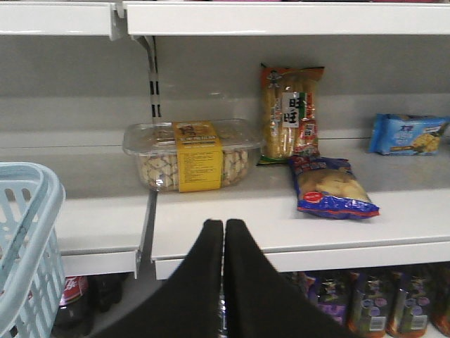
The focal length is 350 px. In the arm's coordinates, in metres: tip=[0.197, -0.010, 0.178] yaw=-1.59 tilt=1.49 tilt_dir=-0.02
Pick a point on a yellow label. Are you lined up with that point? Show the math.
Yellow label: at (199, 147)
Spot straight below the gripper: below the picture
Error right in the picture ≈ -0.033 m
Error up in the picture ≈ 0.418 m
Picture right, in the arm's axes = (cos(yaw), sin(yaw)) = (cos(-1.59), sin(-1.59)) = (-0.019, -1.000)
Picture up, in the arm's axes = (-sin(yaw), cos(yaw)) = (1.000, -0.019)
Move = error right × picture right + error up × picture up = -0.033 × (-0.019, -1.000) + 0.418 × (1.000, -0.019) = (0.419, 0.025) m
New position = tip + move = (0.197, -0.010) + (0.419, 0.025) = (0.616, 0.015) m
Distance to move = √(0.419² + 0.025²) = 0.420 m
Lined up (within 0.02 m)? 0.420 ≥ 0.02, so no
